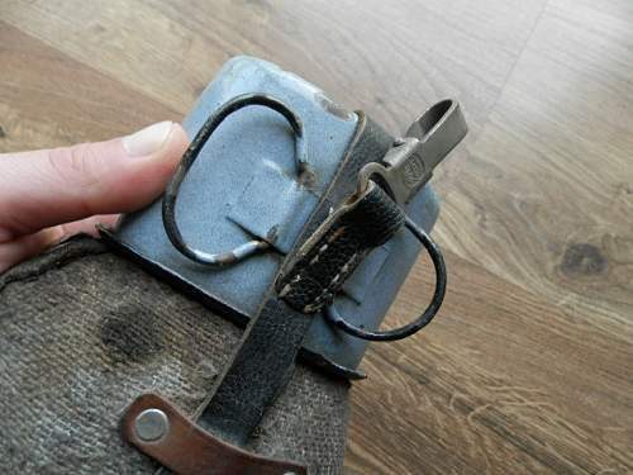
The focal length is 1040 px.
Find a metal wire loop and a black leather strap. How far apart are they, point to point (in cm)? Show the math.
Metal wire loop: pixel (194, 155), depth ~ 32.8 cm
Black leather strap: pixel (280, 318), depth ~ 32.0 cm
Difference across the image ~ 5.8 cm
Depth difference = 32.8 - 32.0 = 0.8 cm
Total distance = sqrt(difference across the image**2 + depth difference**2) = sqrt(5.8**2 + 0.8**2) = 5.9 cm
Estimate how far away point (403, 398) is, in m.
0.49
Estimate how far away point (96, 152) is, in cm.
38.7
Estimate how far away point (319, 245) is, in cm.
31.7
